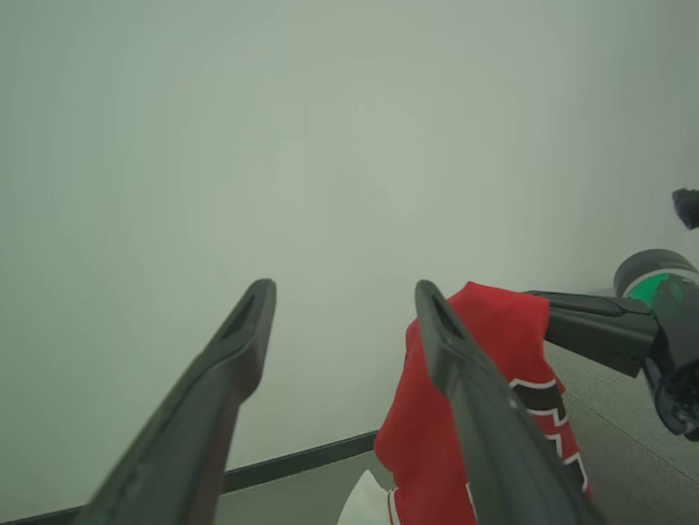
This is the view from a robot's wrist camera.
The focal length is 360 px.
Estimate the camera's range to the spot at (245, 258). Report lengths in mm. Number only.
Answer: 553
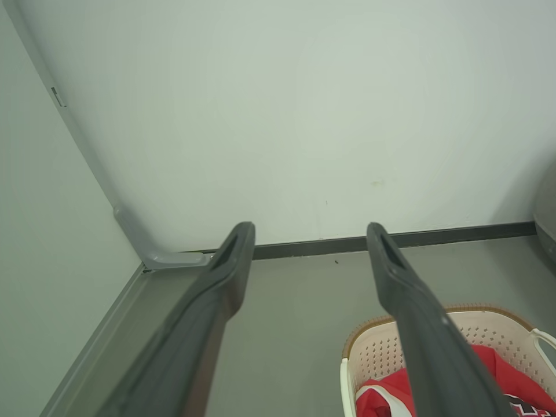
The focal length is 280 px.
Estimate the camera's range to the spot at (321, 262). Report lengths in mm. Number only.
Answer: 747
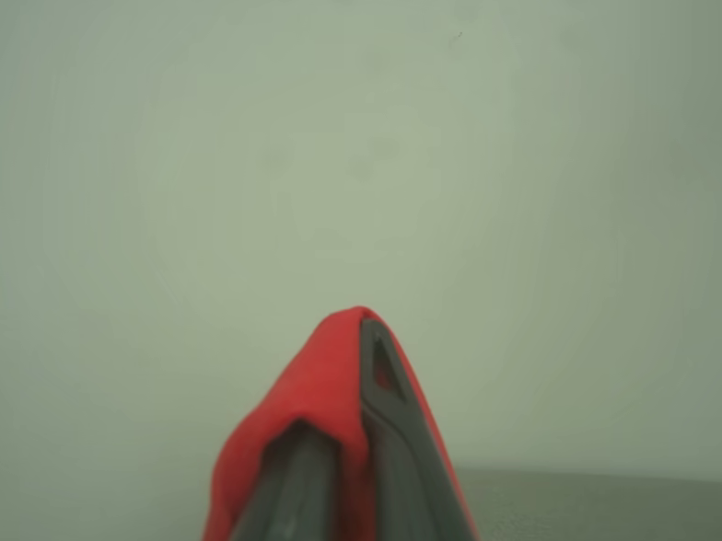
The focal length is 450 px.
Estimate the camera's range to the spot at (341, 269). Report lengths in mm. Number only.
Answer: 553
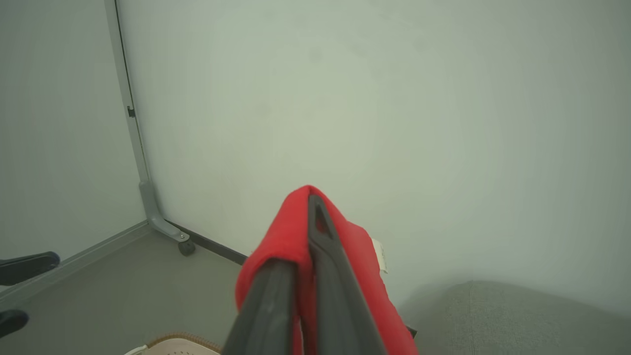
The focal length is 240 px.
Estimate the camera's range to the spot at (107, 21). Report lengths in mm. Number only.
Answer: 650
